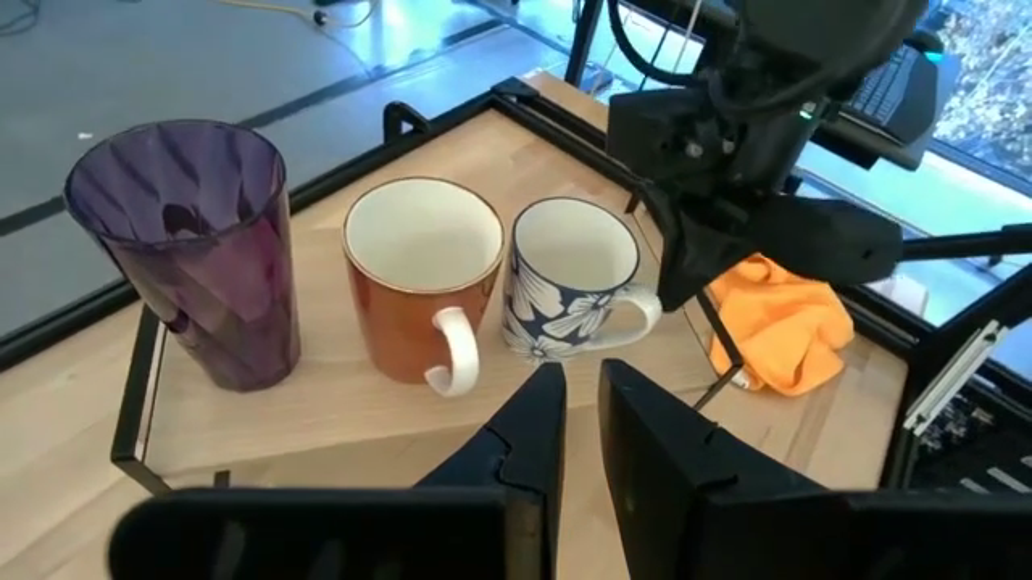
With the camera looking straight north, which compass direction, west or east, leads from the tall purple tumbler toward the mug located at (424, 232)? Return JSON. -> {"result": "east"}
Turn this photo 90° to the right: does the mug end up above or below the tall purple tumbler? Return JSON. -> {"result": "below"}
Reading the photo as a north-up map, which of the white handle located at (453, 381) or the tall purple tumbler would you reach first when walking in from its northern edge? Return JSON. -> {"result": "the tall purple tumbler"}
